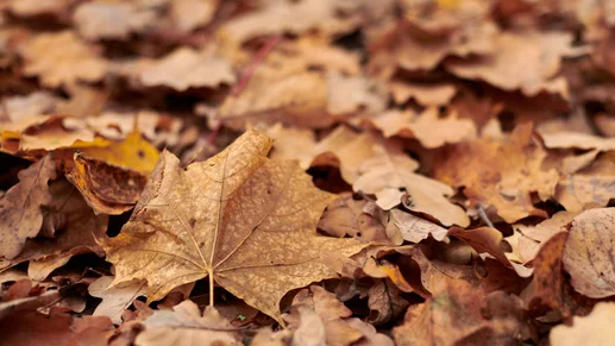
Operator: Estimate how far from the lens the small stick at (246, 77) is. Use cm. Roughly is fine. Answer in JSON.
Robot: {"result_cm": 62}
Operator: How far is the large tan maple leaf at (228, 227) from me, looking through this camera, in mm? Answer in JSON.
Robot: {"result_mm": 461}
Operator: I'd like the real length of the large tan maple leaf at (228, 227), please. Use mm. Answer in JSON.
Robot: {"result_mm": 127}
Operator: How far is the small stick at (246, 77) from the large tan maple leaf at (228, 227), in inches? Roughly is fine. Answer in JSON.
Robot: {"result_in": 8}
